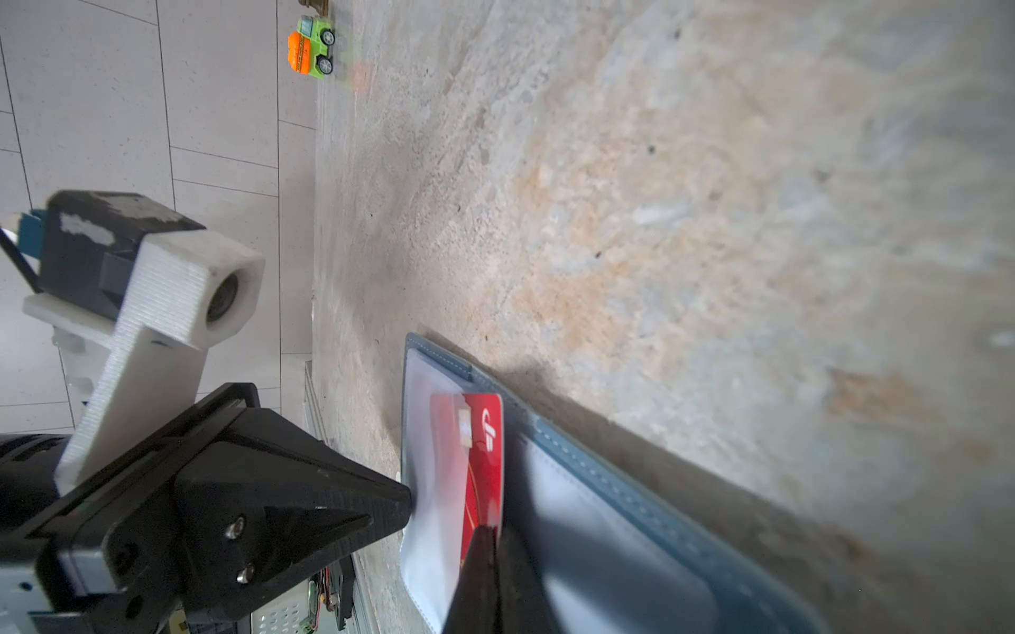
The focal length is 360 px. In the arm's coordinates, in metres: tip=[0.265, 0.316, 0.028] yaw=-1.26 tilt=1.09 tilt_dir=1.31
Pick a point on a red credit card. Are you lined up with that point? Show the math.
Red credit card: pixel (484, 485)
Going straight down, the gripper lands at: (533, 529)
Error right in the picture ≈ -0.006 m
Error up in the picture ≈ 0.013 m
Picture right, in the arm's axes = (cos(yaw), sin(yaw)) = (cos(-1.26), sin(-1.26)) = (0.306, -0.952)
Picture up, in the arm's axes = (-sin(yaw), cos(yaw)) = (0.952, 0.306)
Move = error right × picture right + error up × picture up = -0.006 × (0.306, -0.952) + 0.013 × (0.952, 0.306) = (0.011, 0.010) m
New position = tip + move = (0.265, 0.316) + (0.011, 0.010) = (0.276, 0.326) m
Length of the move = √(0.011² + 0.010²) = 0.015 m
Lined up (within 0.02 m)? 0.015 < 0.02, so yes
